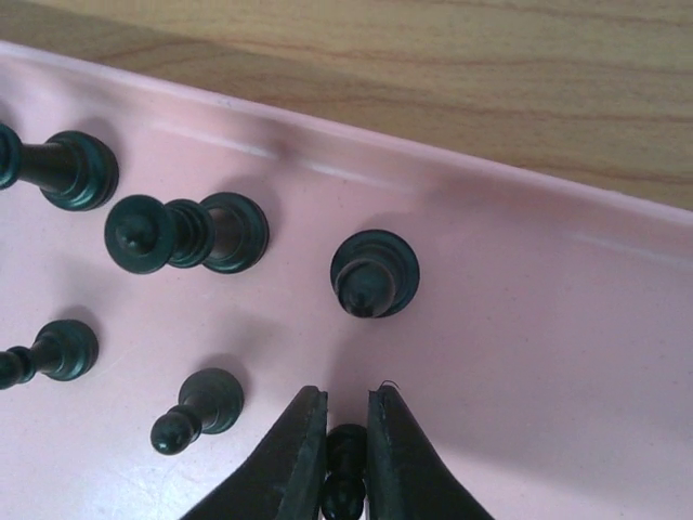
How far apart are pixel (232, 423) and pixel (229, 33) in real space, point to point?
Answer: about 95 mm
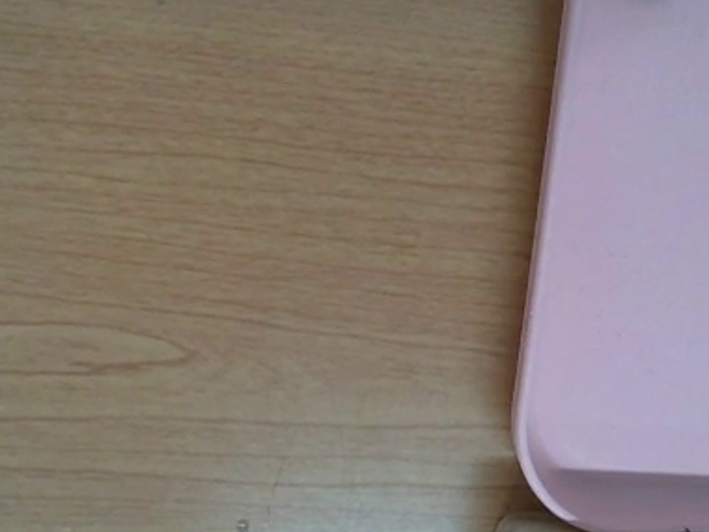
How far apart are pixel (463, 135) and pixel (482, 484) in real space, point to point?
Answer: about 97 mm
